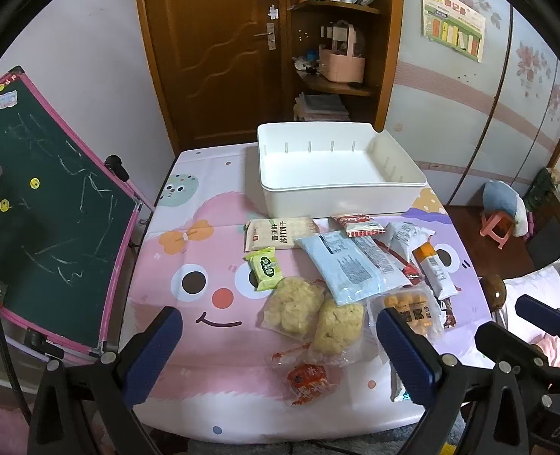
The distance of the surface at x=227, y=125 from the surface at x=100, y=271 is about 138.0 centimetres.
The depth at the surface at x=199, y=164 is 55.8 centimetres.
The surface at x=424, y=128 lies at roughly 93.6 centimetres from the camera.
